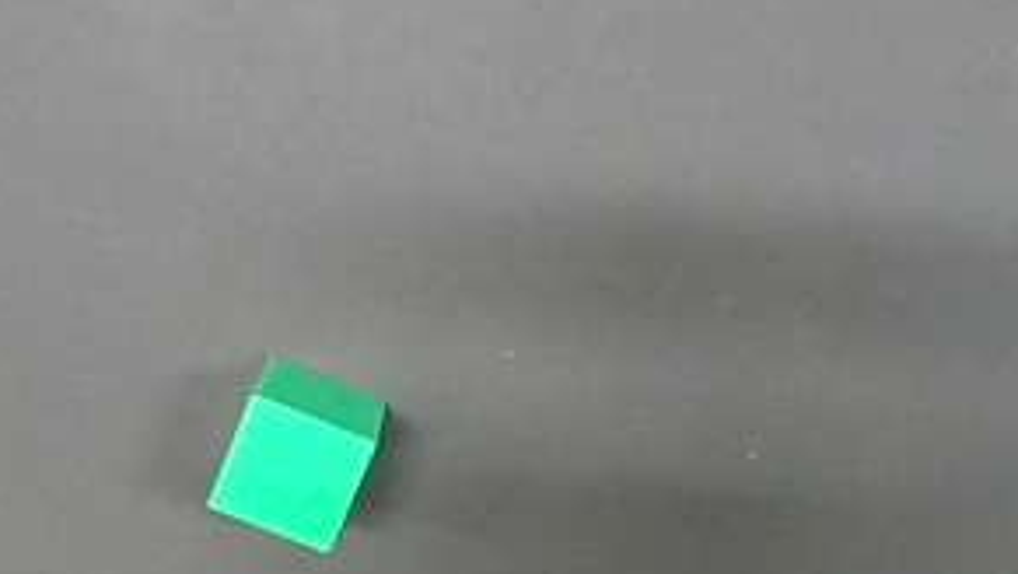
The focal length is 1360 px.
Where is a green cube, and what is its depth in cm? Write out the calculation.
Pixel: (295, 456)
Endpoints: (268, 530), (332, 378)
Size in the image = sqrt((332 - 268)^2 + (530 - 378)^2) = 165 px
Physical size: about 4.5 cm
Depth = focal length * physical size / size in the image = 1360 * 4.5 / 165 = 37.1 cm
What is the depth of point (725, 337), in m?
0.384
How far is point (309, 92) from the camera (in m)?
0.366
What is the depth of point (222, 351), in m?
0.383
